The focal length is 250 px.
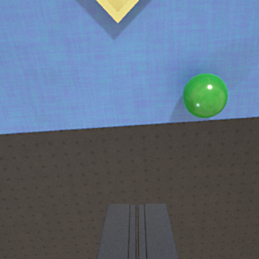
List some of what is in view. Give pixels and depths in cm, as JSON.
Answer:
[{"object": "ball", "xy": [205, 95], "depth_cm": 27.8}]

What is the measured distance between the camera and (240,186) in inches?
46.89

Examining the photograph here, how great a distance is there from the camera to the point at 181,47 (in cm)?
30.5

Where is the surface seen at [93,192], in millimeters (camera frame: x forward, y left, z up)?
(1210, 169, -300)

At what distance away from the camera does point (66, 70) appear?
0.320m

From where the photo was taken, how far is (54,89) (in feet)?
1.085

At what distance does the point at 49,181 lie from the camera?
118.2 cm

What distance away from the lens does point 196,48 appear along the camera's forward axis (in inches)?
12.03

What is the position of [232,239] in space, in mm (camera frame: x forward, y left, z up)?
(1355, -563, -598)

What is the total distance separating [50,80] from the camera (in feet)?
1.068

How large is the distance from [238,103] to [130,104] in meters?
0.147

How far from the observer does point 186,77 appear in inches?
12.67

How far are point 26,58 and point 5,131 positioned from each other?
11.0 cm
